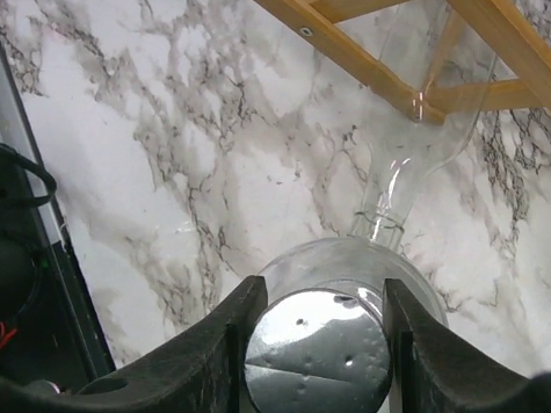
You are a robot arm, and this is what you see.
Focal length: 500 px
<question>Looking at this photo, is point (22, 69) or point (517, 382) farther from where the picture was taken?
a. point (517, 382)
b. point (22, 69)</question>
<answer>b.</answer>
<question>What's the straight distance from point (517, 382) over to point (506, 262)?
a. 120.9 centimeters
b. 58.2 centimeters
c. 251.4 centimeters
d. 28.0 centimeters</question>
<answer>d.</answer>
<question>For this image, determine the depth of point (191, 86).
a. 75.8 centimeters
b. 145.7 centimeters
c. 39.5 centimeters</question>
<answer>c.</answer>
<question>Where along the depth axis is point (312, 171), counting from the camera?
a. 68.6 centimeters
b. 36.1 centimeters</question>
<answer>b.</answer>
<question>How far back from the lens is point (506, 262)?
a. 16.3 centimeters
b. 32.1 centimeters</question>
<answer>b.</answer>
